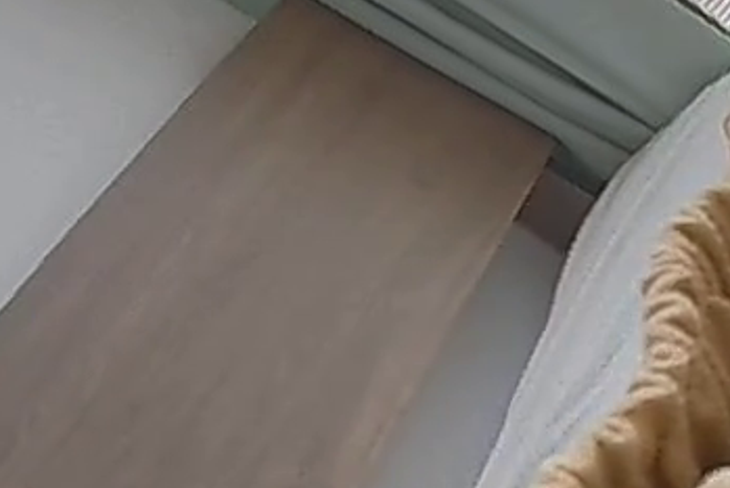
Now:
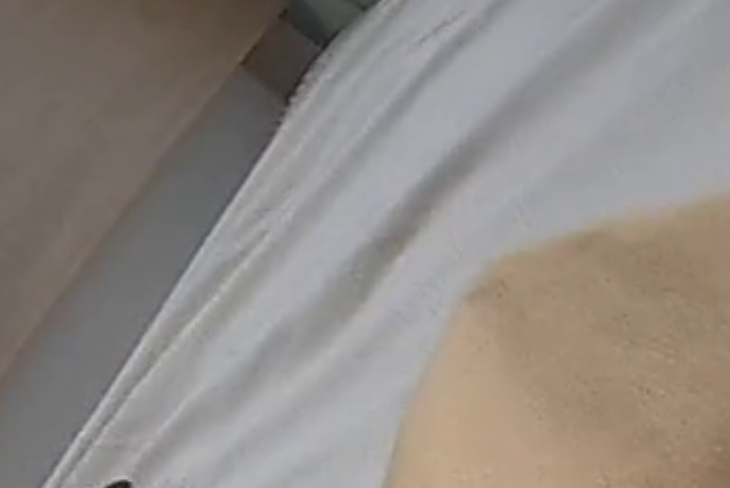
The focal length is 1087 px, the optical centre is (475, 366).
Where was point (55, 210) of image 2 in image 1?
[352, 389]
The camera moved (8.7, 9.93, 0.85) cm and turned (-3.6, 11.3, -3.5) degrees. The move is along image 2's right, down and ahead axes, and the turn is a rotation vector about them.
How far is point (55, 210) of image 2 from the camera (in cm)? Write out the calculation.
Match in image 1: (352, 389)
Lens distortion: too large to triangulate
Estimated depth ≈ 106.8 cm
